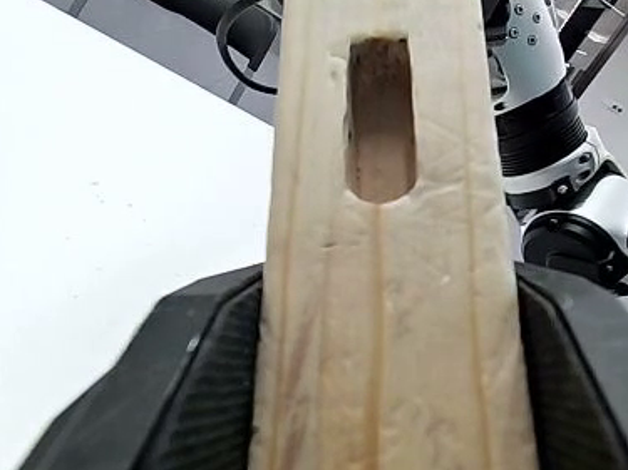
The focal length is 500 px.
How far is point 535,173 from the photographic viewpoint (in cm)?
31.8

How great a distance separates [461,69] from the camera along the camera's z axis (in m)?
0.091

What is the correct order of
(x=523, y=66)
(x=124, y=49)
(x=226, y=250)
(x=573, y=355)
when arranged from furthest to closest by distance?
1. (x=124, y=49)
2. (x=226, y=250)
3. (x=523, y=66)
4. (x=573, y=355)

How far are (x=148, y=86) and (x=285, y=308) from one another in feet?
1.835

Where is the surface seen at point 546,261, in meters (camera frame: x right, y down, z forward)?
(0.159, 0.018, 0.329)

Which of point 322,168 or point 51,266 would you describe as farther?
point 51,266

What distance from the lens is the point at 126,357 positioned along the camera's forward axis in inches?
2.60

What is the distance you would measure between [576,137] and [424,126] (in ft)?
0.891

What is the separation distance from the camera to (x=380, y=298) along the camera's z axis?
0.077 m

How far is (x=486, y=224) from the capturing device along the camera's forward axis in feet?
0.259

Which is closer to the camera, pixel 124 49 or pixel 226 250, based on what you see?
pixel 226 250

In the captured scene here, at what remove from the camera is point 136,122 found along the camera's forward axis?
502 millimetres

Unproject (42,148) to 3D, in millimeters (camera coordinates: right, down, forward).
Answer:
(-193, -63, 399)

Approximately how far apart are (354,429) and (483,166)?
0.047 m

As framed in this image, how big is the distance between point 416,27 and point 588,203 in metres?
0.274

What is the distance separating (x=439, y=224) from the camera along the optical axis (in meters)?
0.080

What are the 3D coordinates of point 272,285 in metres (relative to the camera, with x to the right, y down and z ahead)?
(-0.006, 0.008, 0.082)

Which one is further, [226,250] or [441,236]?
[226,250]

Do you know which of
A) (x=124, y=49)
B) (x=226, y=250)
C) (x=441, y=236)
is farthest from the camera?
(x=124, y=49)

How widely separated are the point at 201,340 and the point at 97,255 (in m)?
0.289

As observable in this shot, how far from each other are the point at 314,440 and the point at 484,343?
1.11 inches

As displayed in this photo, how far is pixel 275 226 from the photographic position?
0.086m

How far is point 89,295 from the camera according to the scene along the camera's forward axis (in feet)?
0.981
